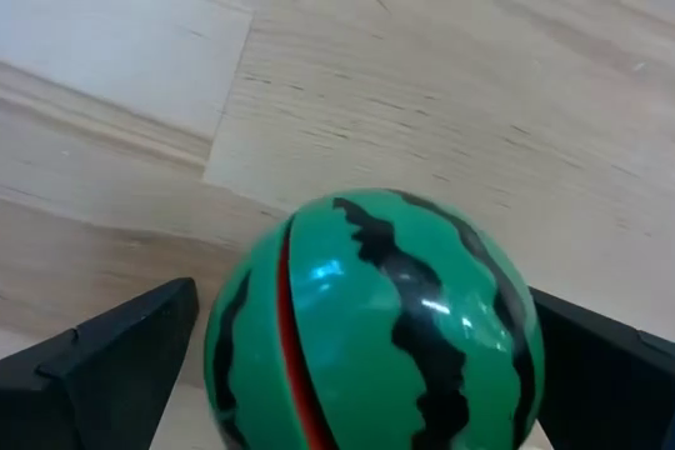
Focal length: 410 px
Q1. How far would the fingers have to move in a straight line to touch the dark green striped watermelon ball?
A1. Roughly 48 mm.

